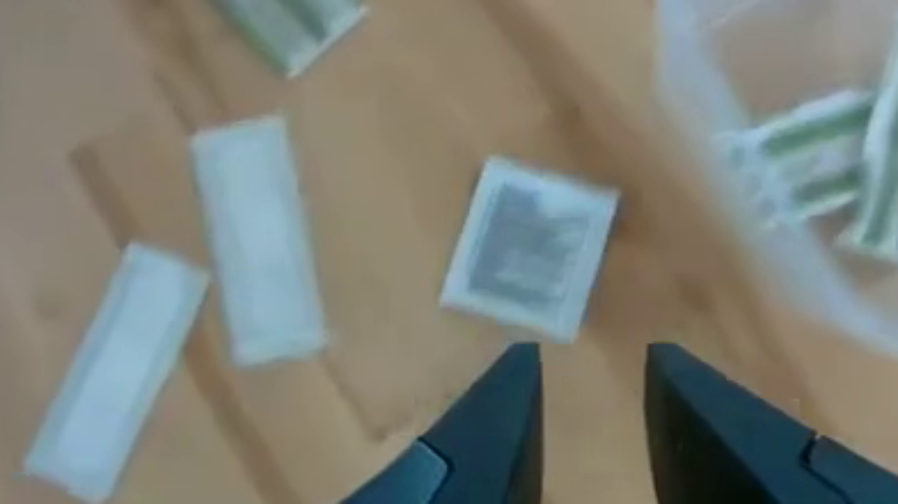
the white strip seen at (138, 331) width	3 centimeters
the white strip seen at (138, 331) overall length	9 centimeters
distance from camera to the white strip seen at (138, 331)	27 centimeters
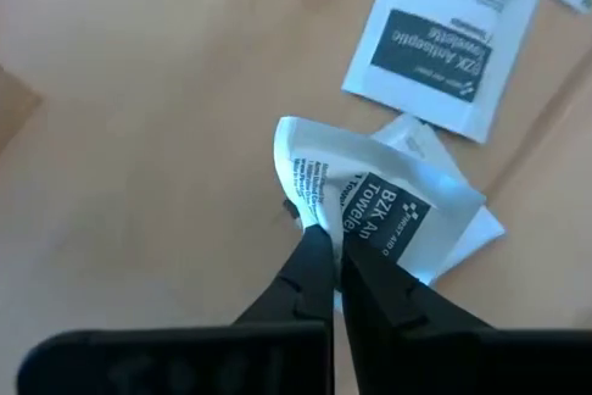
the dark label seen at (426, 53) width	2 centimeters
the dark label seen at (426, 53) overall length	4 centimeters
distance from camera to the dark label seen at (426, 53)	13 centimeters
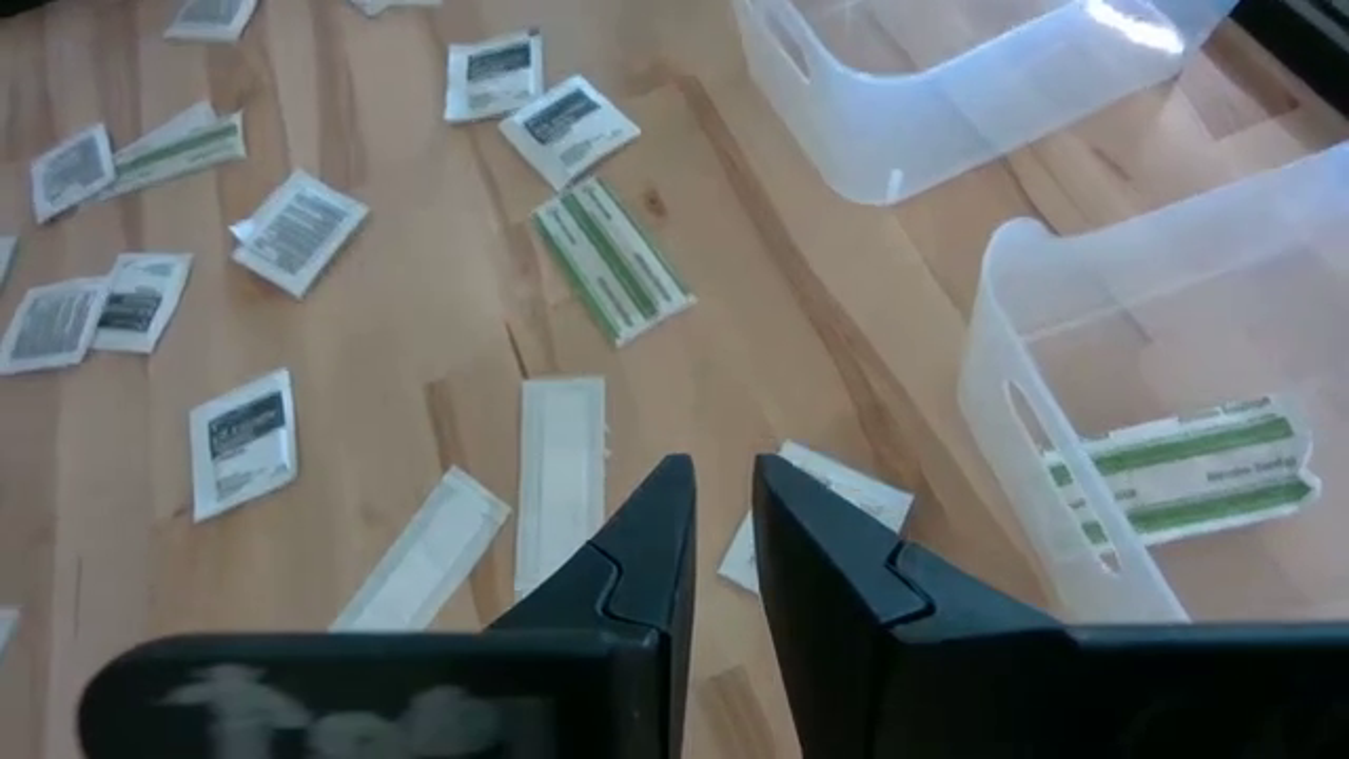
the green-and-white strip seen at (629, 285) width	4 centimeters
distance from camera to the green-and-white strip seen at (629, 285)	30 centimeters
